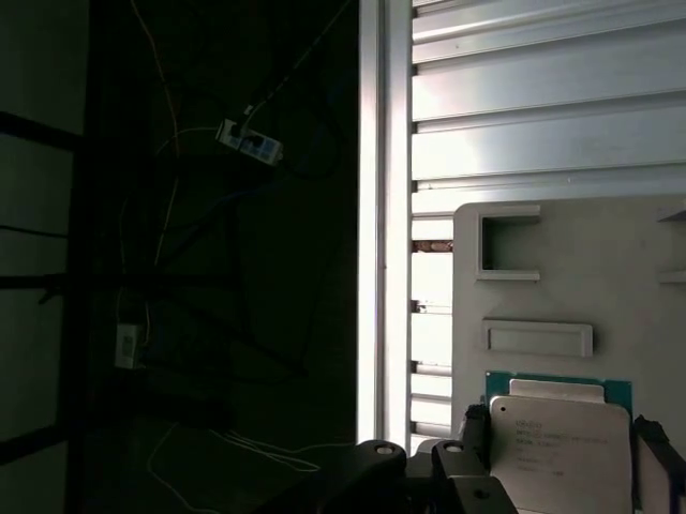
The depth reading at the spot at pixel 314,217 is 113.0cm.
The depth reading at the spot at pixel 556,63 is 24.3cm.
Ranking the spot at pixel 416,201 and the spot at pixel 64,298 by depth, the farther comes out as the spot at pixel 64,298.
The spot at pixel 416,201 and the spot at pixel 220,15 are 128.4cm apart.
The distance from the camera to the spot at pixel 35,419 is 124.4cm.
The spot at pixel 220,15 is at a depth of 125.8cm.
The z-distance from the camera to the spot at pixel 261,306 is 118.0cm.
